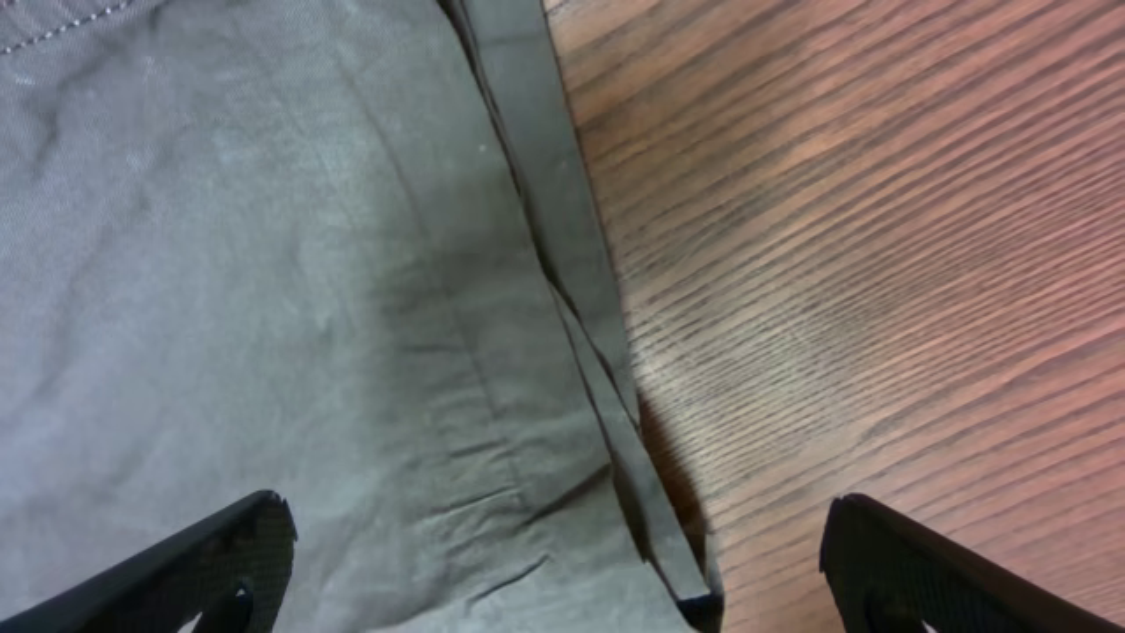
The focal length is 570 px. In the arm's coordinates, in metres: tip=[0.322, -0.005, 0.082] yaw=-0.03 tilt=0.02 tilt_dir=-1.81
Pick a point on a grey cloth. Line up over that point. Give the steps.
Grey cloth: at (294, 327)
Going straight down, the gripper lands at: (560, 313)
Error right in the image ≈ -0.086 m
Error up in the image ≈ -0.011 m
Image right, in the arm's axes = (cos(yaw), sin(yaw)) = (cos(-0.03), sin(-0.03)) = (1.000, -0.030)
Image up, in the arm's axes = (-sin(yaw), cos(yaw)) = (0.030, 1.000)
Move = error right · image right + error up · image up = -0.086 · (1.000, -0.030) + (-0.011) · (0.030, 1.000) = (-0.086, -0.008) m
New position = tip + move = (0.322, -0.005) + (-0.086, -0.008) = (0.236, -0.013) m
Distance to move = √((-0.086)² + (-0.008)²) = 0.086 m
Already lined up (within 0.02 m)? 0.086 ≥ 0.02, so no
